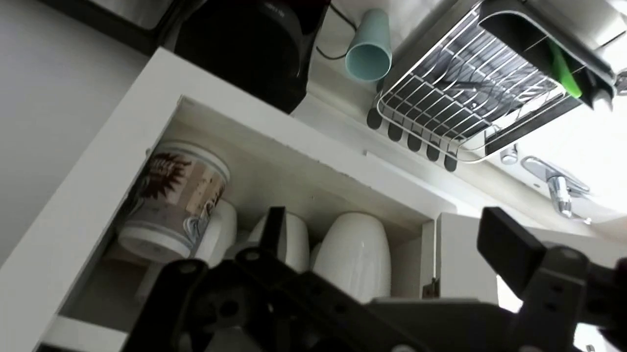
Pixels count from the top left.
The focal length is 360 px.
| object width the patterned mug (centimeters) | 8.4 |
| the bottom shelf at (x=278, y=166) camera depth (centimeters) | 38.3 |
| length of the patterned mug (centimeters) | 12.5 |
